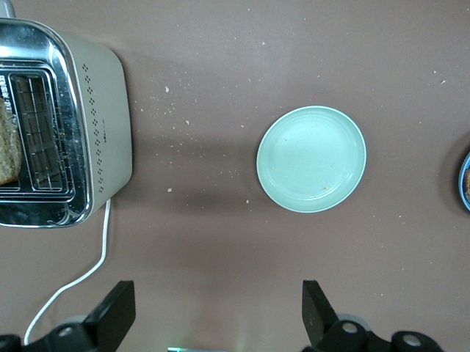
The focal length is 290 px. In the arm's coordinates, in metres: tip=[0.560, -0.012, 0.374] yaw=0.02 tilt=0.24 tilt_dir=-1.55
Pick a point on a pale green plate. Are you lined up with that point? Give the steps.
Pale green plate: at (312, 158)
Going straight down, the gripper lands at: (230, 146)
Gap right in the picture ≈ 0.153 m
Gap up in the picture ≈ -0.026 m
Picture right, in the arm's axes = (cos(yaw), sin(yaw)) = (cos(0.02), sin(0.02)) = (1.000, 0.020)
Picture up, in the arm's axes = (-sin(yaw), cos(yaw)) = (-0.020, 1.000)
Move = gap right × picture right + gap up × picture up = 0.153 × (1.000, 0.020) + (-0.026) × (-0.020, 1.000) = (0.154, -0.023) m
New position = tip + move = (0.560, -0.012) + (0.154, -0.023) = (0.714, -0.035) m
Distance to move = √(0.154² + (-0.023)²) = 0.156 m
Lined up (within 0.02 m)? 0.156 ≥ 0.02, so no
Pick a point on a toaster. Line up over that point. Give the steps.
Toaster: at (103, 140)
Going straight down, the gripper lands at: (230, 146)
Gap right in the picture ≈ -0.171 m
Gap up in the picture ≈ 0.041 m
Picture right, in the arm's axes = (cos(yaw), sin(yaw)) = (cos(0.02), sin(0.02)) = (1.000, 0.020)
Picture up, in the arm's axes = (-sin(yaw), cos(yaw)) = (-0.020, 1.000)
Move = gap right × picture right + gap up × picture up = -0.171 × (1.000, 0.020) + 0.041 × (-0.020, 1.000) = (-0.172, 0.038) m
New position = tip + move = (0.560, -0.012) + (-0.172, 0.038) = (0.388, 0.026) m
Distance to move = √((-0.172)² + 0.038²) = 0.176 m
Lined up to begin with (within 0.02 m)? 0.176 ≥ 0.02, so no
